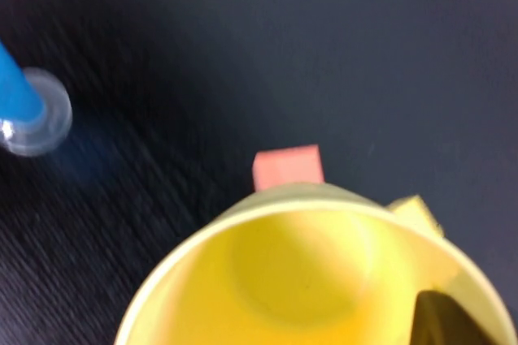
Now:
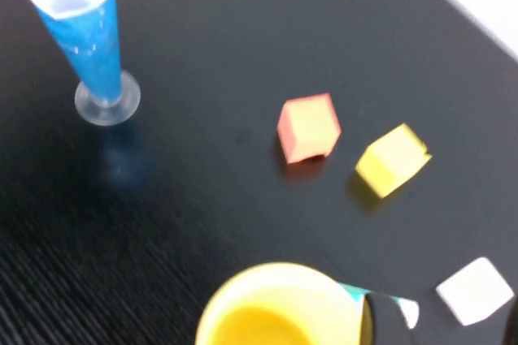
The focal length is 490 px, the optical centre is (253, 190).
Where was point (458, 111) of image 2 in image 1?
[516, 151]
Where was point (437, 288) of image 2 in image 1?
out of view
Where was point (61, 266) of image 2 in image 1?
out of view
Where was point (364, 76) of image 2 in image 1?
[396, 87]
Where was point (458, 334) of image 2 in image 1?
out of view
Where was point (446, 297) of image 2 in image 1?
out of view
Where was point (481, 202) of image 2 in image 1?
[515, 287]
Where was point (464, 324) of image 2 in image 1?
out of view
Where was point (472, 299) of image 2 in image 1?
out of view
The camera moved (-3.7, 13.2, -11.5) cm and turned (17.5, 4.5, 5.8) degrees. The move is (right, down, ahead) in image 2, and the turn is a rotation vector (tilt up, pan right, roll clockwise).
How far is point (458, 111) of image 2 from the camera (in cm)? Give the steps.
In image 1: (516, 151)
Lens distortion: small
Corrected for the turn = (516, 151) rotated by (-17.5, -4.5, -5.8) degrees = (474, 277)
Parallax in y = 277 - 111 = 166 px
Pixels from centre = 277 - 190 = 87 px
Depth = (focal length * move down - pixels from centre * move ahead) / parallax = (490 * 13.2 - 87 * (-11.5)) / 166 = (6468 - (-1000.5)) / 166 = 7468.5 / 166 = 45.0 cm
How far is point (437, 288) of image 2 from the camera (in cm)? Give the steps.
In image 1: out of view, so can't triangulate
Depth: about 38.0 cm
